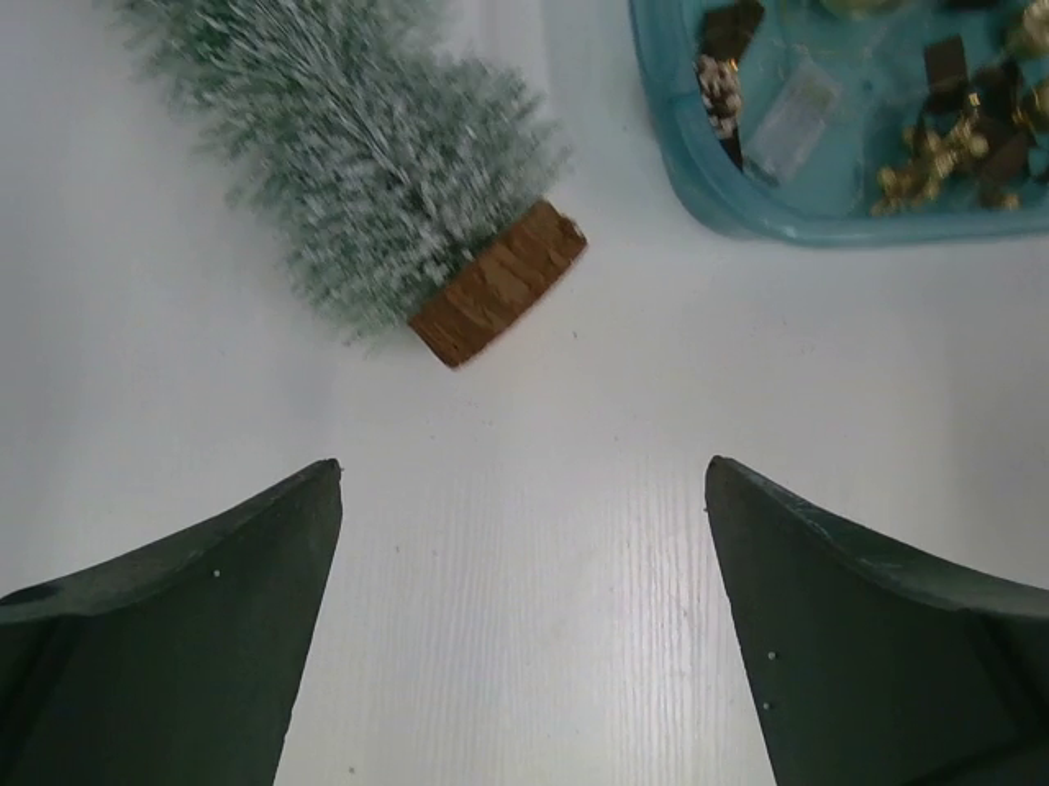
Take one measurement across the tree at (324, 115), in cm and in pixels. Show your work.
Physical size ≈ 13.9 cm
Opposite edges: (238, 177), (437, 36)
Size in pixels = sqrt((437 - 238)^2 + (177 - 36)^2) = 244 px
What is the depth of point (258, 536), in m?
0.104
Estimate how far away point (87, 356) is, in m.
0.317
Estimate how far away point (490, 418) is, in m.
0.351
